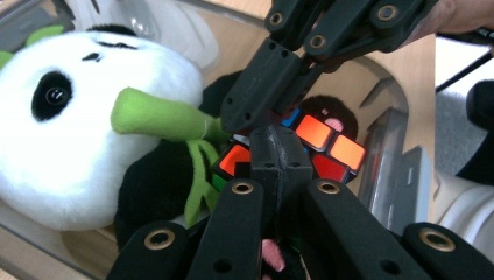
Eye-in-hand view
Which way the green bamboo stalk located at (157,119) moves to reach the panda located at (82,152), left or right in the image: left.
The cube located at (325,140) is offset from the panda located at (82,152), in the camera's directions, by 11.3 centimetres right, 0.6 centimetres up and 1.0 centimetres back.
